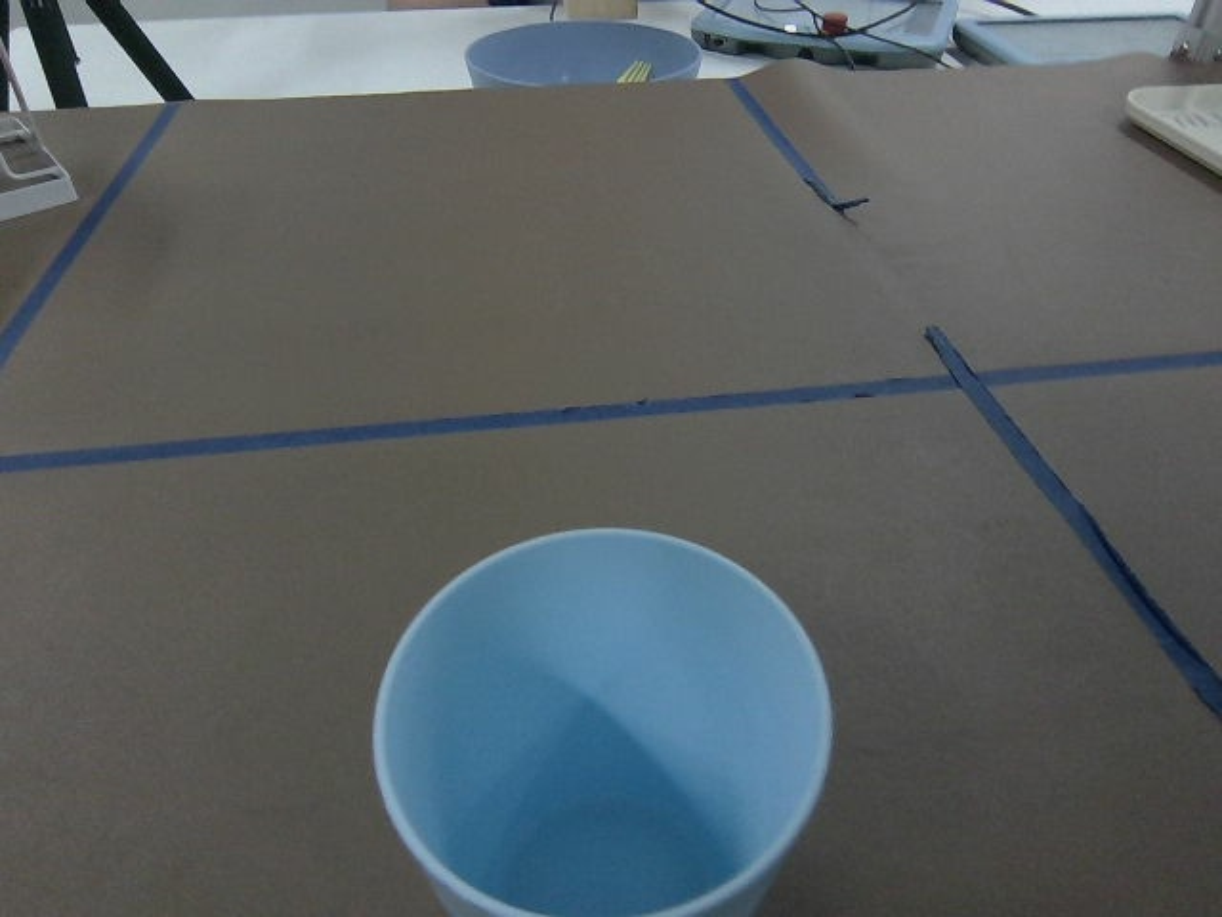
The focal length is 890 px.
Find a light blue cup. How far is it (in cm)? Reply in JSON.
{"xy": [604, 715], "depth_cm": 20.0}
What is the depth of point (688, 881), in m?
0.20
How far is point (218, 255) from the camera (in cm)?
44.7
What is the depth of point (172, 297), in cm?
41.6
